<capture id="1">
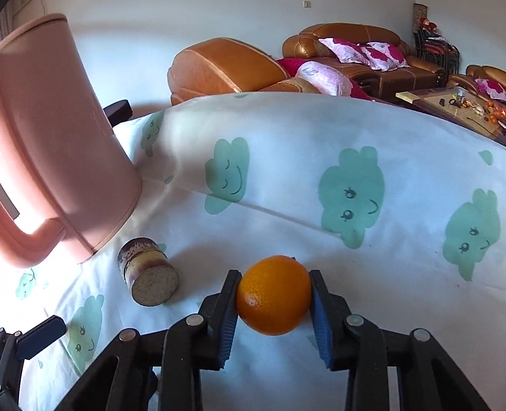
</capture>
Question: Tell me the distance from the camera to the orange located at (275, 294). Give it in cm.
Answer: About 9.1 centimeters.

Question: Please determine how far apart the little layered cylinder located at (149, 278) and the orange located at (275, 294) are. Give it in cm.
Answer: Estimated: 7.5 centimeters.

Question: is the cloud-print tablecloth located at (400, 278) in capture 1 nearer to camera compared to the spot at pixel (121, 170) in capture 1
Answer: Yes

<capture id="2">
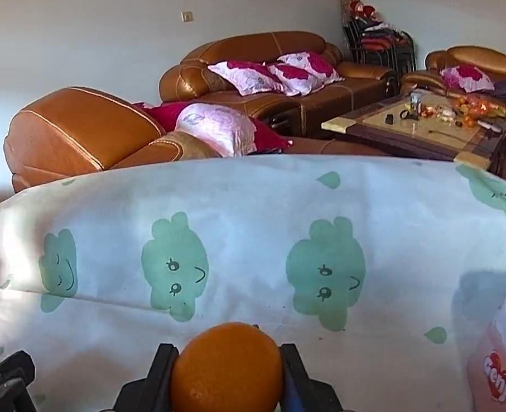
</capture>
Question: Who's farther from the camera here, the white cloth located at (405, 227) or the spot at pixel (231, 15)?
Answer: The spot at pixel (231, 15), I'd say.

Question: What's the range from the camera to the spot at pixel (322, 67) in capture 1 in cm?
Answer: I'd estimate 97.7 centimeters.

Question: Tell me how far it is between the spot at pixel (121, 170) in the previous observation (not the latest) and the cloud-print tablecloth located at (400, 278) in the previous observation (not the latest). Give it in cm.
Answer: My estimate is 24.3 centimeters.

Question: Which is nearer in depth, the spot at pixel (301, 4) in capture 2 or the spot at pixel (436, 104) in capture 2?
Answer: Going with the spot at pixel (436, 104) in capture 2.

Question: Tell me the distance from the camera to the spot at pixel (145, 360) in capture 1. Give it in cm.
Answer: The spot at pixel (145, 360) in capture 1 sits about 6.1 centimeters away.

